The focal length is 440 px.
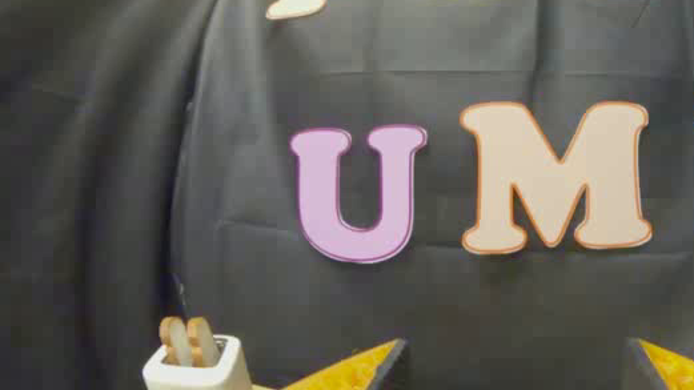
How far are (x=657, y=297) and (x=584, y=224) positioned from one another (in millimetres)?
215

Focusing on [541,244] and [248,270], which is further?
[248,270]

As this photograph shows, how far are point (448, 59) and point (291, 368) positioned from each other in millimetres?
841

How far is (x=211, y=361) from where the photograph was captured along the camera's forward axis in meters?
0.590

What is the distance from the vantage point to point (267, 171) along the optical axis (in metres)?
1.003

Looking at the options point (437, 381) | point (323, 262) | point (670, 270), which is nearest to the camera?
point (670, 270)

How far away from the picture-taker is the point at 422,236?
32.52 inches

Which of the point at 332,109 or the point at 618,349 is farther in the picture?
the point at 332,109

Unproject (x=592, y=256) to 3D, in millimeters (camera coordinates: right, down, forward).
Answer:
(429, 132, 684)

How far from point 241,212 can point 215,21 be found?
69.1cm

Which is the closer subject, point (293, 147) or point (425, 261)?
point (425, 261)

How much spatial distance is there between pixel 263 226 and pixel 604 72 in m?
0.821

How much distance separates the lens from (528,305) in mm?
722

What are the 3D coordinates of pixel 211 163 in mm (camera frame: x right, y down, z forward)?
(-358, -86, 1087)

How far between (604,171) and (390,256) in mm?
450

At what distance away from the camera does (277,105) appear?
3.408ft

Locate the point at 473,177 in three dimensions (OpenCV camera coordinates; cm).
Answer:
(23.8, -3.8, 80.2)

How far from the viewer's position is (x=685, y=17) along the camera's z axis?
0.653m

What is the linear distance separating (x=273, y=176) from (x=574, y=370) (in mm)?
776

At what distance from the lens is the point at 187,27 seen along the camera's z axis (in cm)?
120.3

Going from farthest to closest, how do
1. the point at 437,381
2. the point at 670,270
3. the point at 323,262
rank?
1. the point at 323,262
2. the point at 437,381
3. the point at 670,270

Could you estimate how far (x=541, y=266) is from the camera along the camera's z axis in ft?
2.366

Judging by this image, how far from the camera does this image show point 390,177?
870 mm
